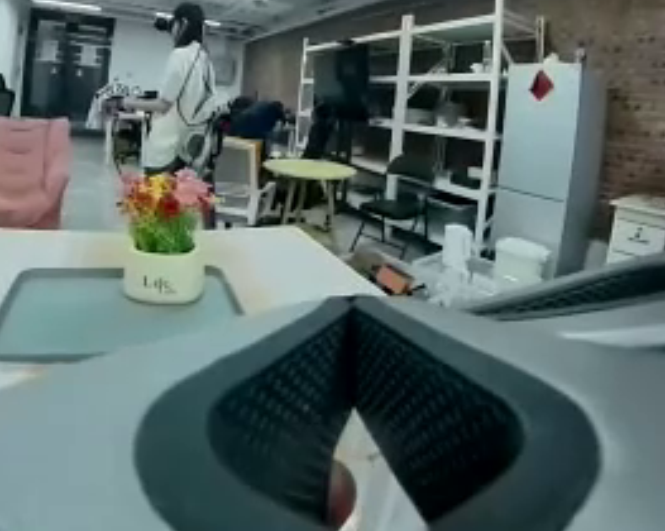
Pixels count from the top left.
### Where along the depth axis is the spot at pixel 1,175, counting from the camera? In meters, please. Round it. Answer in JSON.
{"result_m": 1.81}

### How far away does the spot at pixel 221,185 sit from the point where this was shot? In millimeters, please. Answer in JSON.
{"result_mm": 2397}

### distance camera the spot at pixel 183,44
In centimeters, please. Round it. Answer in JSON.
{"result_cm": 157}

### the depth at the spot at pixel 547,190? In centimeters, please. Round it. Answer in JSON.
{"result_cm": 216}

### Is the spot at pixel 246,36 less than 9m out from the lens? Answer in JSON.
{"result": true}

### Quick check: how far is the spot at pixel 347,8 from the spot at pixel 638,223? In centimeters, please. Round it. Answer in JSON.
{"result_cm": 407}

